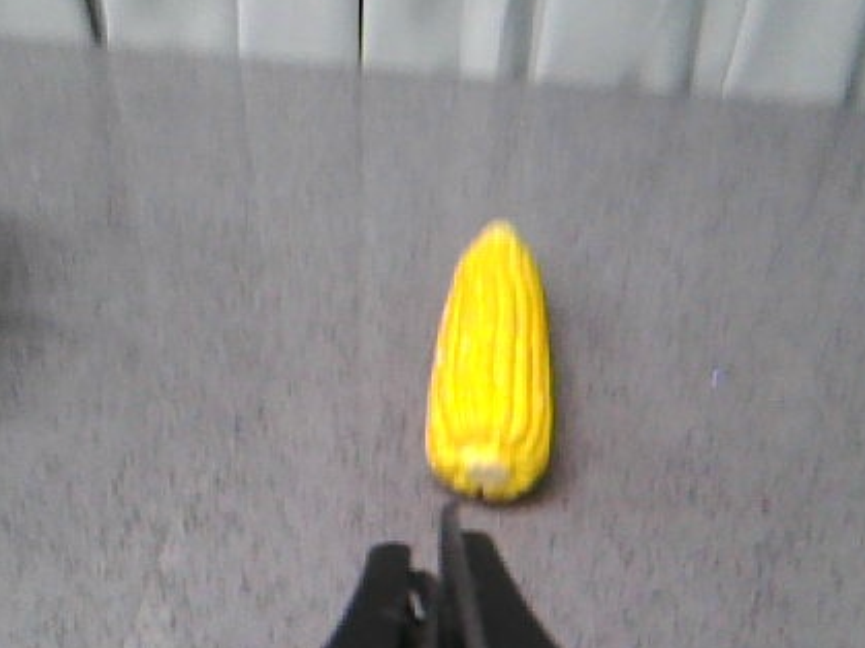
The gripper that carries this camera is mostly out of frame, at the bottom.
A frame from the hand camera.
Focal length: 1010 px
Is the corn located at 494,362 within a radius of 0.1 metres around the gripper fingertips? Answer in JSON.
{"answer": false}
